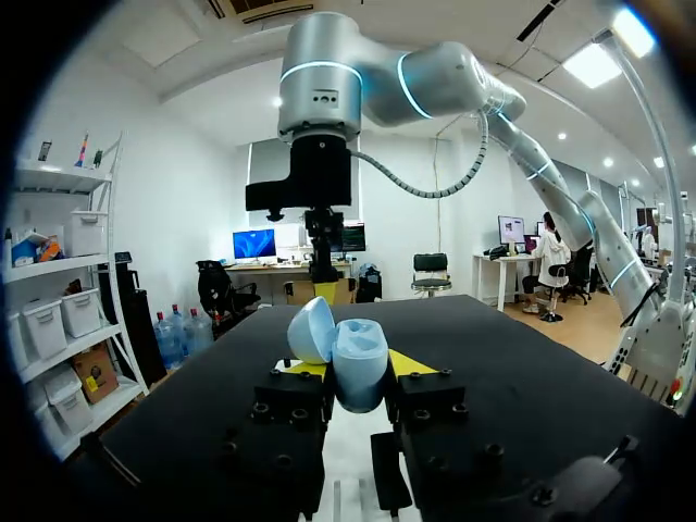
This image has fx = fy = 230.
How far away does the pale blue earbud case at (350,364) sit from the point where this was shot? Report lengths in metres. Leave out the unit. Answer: 0.09
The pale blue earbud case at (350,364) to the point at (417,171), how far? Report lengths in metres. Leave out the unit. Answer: 3.08
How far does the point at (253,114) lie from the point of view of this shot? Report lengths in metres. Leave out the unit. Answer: 1.99
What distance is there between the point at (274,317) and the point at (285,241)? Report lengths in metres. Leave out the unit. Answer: 2.43
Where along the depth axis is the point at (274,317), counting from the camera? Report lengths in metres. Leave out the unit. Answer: 0.58
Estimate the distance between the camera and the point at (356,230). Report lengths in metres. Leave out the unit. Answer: 2.51
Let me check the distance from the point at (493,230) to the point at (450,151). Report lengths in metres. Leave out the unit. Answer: 1.24
